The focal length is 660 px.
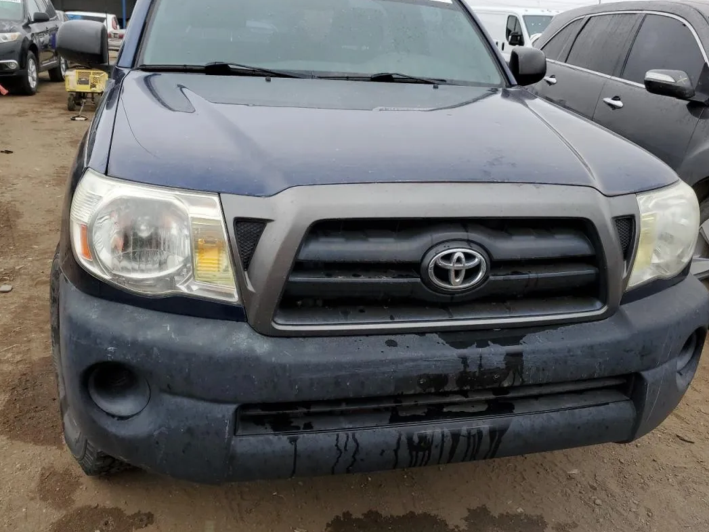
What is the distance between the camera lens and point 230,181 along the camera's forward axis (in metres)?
1.57

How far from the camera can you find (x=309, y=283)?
1553 mm

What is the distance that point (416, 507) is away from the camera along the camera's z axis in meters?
2.19

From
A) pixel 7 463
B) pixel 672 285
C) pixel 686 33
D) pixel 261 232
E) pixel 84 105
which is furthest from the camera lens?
pixel 84 105

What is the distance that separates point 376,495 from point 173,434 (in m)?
0.90

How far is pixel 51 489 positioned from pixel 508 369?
1.51m

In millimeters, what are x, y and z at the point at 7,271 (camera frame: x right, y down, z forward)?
(-1985, 31, 3855)

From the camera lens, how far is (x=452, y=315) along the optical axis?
1650 mm

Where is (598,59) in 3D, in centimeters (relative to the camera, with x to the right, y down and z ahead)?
(186, -157, 497)

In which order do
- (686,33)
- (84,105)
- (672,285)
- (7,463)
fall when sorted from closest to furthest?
(672,285), (7,463), (686,33), (84,105)

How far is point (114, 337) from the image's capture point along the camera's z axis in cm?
154

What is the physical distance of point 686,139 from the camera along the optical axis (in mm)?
3829

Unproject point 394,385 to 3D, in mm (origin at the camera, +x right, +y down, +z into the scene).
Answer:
(95, 284, 1591)

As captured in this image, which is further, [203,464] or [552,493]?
[552,493]

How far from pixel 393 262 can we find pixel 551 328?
47 centimetres

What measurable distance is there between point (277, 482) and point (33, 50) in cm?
1131

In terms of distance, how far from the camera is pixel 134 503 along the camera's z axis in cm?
213

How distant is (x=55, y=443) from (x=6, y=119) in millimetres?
7729

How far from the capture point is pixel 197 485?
224 cm

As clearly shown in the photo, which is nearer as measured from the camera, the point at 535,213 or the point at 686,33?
the point at 535,213

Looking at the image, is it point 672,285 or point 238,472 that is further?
point 672,285

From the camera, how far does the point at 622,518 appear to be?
7.24 feet

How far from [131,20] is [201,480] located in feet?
6.52
